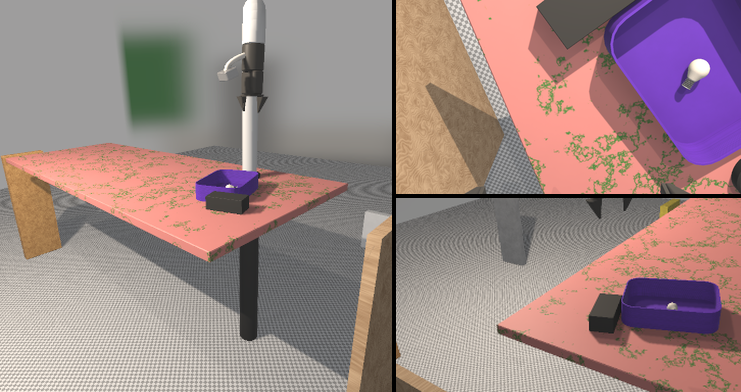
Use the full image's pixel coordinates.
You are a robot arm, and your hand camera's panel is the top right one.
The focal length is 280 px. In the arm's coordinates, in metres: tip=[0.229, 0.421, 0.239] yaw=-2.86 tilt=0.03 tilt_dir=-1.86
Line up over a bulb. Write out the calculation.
Bulb: pixel (696, 72)
Where the gripper would land: (565, 46)
Error right in the image ≈ 0.174 m
Error up in the image ≈ -0.035 m
Image right, in the arm's axes = (cos(yaw), sin(yaw)) = (cos(-2.86), sin(-2.86)) = (-0.961, -0.278)
Image up, in the arm's axes = (-sin(yaw), cos(yaw)) = (0.278, -0.961)
Move = error right · image right + error up · image up = 0.174 · (-0.961, -0.278) + (-0.035) · (0.278, -0.961) = (-0.177, -0.015) m
New position = tip + move = (0.229, 0.421) + (-0.177, -0.015) = (0.052, 0.406) m
Distance to move = √((-0.177)² + (-0.015)²) = 0.178 m
Lined up already (within 0.02 m)? 0.178 ≥ 0.02, so no
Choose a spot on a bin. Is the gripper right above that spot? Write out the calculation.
Bin: pixel (666, 61)
Where the gripper would land: (565, 46)
Error right in the image ≈ 0.142 m
Error up in the image ≈ -0.024 m
Image right, in the arm's axes = (cos(yaw), sin(yaw)) = (cos(-2.86), sin(-2.86)) = (-0.961, -0.278)
Image up, in the arm's axes = (-sin(yaw), cos(yaw)) = (0.278, -0.961)
Move = error right · image right + error up · image up = 0.142 · (-0.961, -0.278) + (-0.024) · (0.278, -0.961) = (-0.143, -0.016) m
New position = tip + move = (0.229, 0.421) + (-0.143, -0.016) = (0.086, 0.405) m
Distance to move = √((-0.143)² + (-0.016)²) = 0.144 m
Lined up (within 0.02 m)? 0.144 ≥ 0.02, so no
